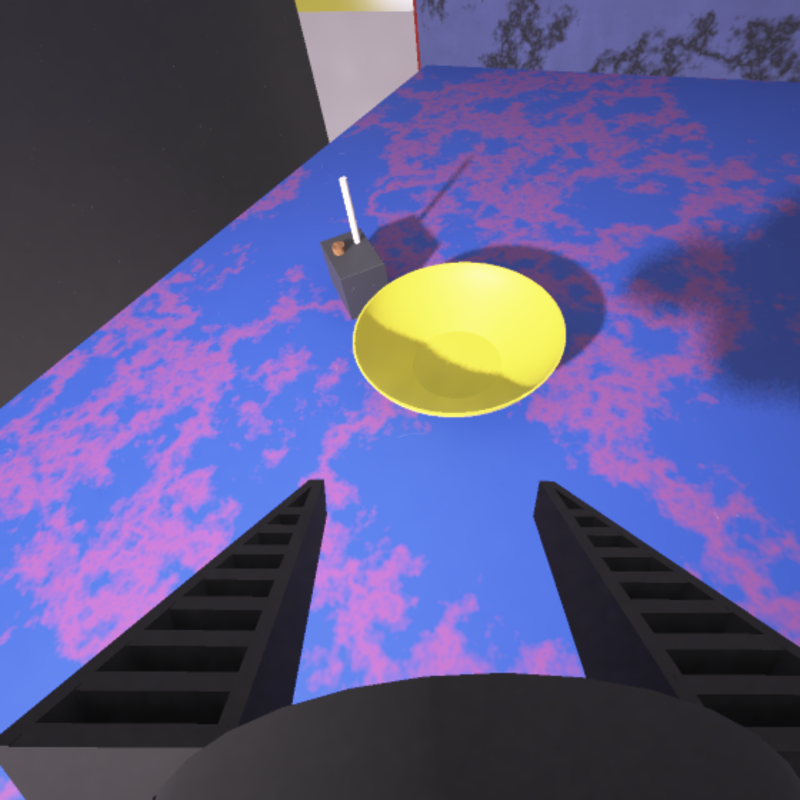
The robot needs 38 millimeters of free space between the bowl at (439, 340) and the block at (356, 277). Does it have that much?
Nope.
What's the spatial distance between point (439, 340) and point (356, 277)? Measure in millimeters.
~88 millimeters.
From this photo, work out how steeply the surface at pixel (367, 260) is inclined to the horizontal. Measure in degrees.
~1 deg.
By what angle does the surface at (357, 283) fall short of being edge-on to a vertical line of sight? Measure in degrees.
~0 deg.
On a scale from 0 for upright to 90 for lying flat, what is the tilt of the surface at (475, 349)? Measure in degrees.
~90 deg.
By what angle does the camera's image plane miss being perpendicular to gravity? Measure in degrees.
~37 deg.
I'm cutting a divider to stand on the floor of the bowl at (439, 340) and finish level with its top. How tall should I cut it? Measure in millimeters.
~39 millimeters.
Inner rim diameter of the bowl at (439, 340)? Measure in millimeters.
~151 millimeters.
